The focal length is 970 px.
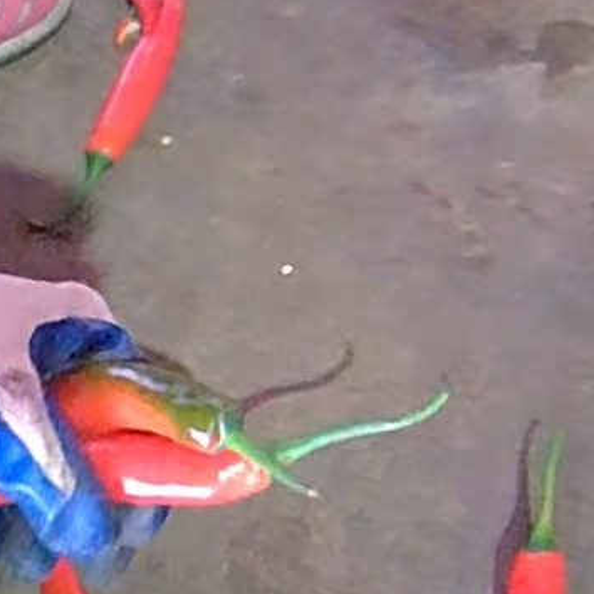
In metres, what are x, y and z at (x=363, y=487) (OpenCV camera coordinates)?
(0.026, 0.073, 0.378)

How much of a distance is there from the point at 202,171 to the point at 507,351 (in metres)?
0.156

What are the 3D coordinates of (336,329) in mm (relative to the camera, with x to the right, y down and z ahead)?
(17, 13, 406)

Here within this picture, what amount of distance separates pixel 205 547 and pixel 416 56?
25.3 cm

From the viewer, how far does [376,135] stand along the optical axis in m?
0.452

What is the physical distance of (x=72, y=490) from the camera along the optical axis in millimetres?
290

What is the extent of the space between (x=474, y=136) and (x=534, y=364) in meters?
0.115

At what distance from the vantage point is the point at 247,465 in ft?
1.014

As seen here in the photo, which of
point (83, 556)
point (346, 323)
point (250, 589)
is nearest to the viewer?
point (83, 556)

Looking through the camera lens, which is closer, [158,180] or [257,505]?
[257,505]

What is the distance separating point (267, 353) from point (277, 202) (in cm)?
7.4

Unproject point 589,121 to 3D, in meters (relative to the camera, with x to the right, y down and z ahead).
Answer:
(0.138, -0.083, 0.455)

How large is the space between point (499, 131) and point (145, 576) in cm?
25.1

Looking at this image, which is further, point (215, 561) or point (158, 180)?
point (158, 180)

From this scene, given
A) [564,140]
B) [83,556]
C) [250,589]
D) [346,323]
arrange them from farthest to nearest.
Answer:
[564,140], [346,323], [250,589], [83,556]

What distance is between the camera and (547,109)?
45.8cm

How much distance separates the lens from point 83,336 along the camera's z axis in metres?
0.320

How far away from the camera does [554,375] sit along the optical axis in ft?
1.314

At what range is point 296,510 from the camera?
374 millimetres

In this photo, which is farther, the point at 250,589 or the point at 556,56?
the point at 556,56

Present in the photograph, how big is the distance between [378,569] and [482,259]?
0.141 m

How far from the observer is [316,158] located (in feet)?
1.461

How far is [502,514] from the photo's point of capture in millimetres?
376
